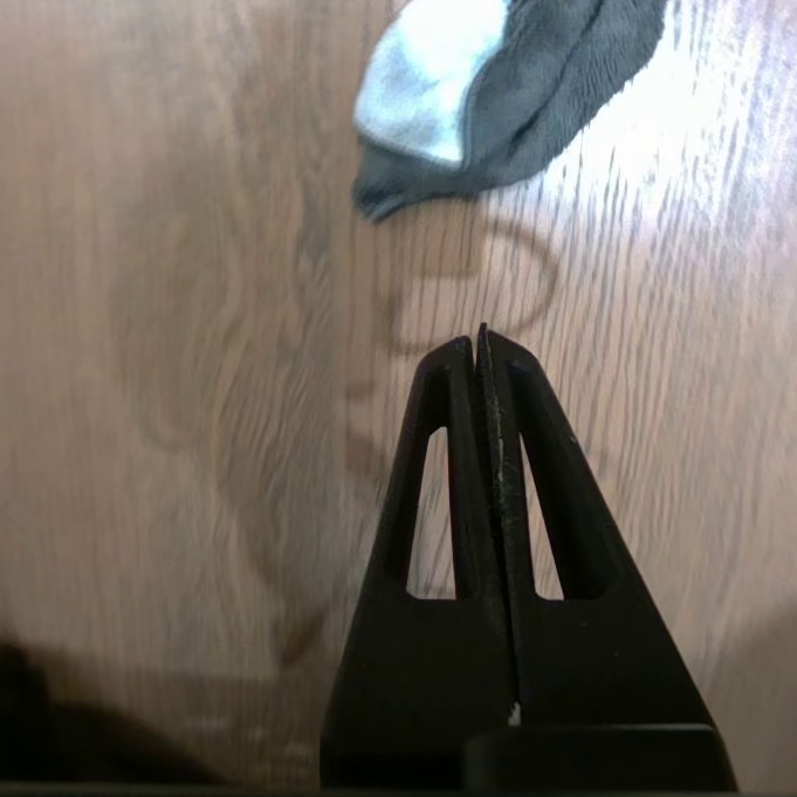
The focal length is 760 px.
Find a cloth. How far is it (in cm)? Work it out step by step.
Pixel: (501, 78)
Edges: (358, 94), (617, 94)
Size in the image = 617 - 358 = 259 px
True size ≈ 11.9 cm
Distance from the camera = focal length * true size / size in the image = 760 * 11.9 / 259 = 34.9 cm
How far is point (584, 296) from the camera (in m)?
0.411
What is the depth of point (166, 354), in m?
0.438
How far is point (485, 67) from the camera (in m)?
0.327
